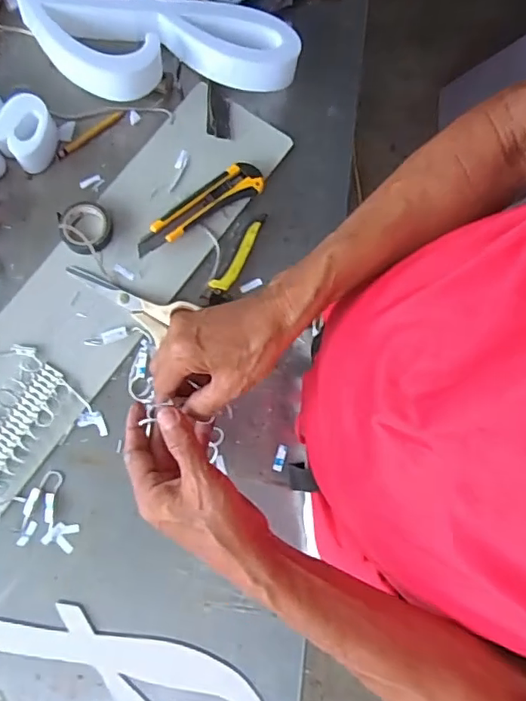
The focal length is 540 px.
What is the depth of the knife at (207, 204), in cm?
60.8
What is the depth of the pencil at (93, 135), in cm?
64.4
